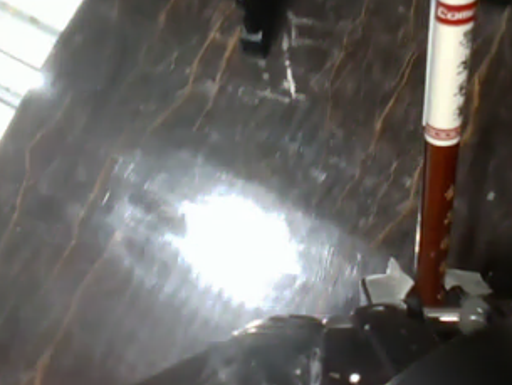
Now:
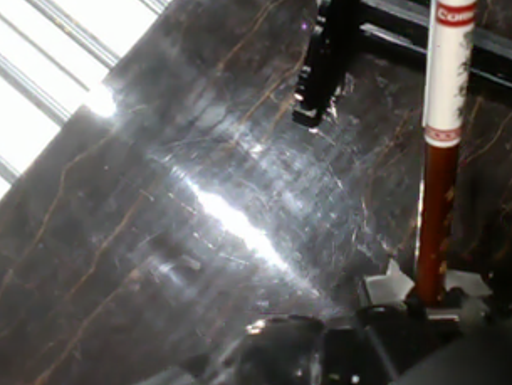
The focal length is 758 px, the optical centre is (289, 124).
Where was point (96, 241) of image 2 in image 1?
[73, 212]
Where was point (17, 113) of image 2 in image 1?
out of view
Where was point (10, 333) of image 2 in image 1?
[4, 322]
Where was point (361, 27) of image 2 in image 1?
out of view
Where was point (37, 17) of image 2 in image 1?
out of view
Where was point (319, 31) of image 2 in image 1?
out of view
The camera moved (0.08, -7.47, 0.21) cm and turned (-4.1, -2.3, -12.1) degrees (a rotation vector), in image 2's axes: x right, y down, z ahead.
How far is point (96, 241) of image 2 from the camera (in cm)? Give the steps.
Match in image 1: (73, 212)
Lens distortion: small
Without the rotation = (73, 212) rotated by (4.1, 2.3, 12.1) degrees = (98, 114)
Shift in y = 114 - 241 = -127 px
Pixels from centre = 114 - 124 = -10 px
Depth = (focal length * move down - pixels from centre * move ahead) / shift = (758 * (-7.47) - (-10) * 0.21) / (-127) = (-5662.26 - (-2.1)) / (-127) = -5660.16 / (-127) = 44.6 cm
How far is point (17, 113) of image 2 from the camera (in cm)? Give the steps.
Match in image 1: out of view, so can't triangulate
Estimated depth ≈ 46.1 cm
